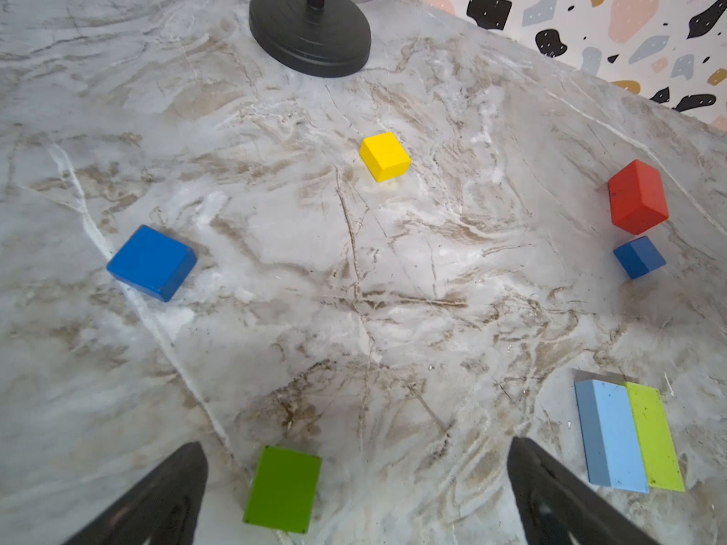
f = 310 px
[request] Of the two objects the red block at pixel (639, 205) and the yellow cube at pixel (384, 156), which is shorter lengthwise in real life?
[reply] yellow cube
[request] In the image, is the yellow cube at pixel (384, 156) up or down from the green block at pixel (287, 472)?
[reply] up
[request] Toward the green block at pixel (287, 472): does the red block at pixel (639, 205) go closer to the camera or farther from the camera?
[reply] closer
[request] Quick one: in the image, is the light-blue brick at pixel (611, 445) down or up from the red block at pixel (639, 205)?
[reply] down
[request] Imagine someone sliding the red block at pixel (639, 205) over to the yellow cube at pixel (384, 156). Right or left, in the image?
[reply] left
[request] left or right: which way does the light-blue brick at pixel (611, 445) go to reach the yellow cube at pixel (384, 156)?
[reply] left
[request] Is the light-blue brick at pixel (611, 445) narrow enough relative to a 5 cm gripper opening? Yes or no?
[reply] Yes
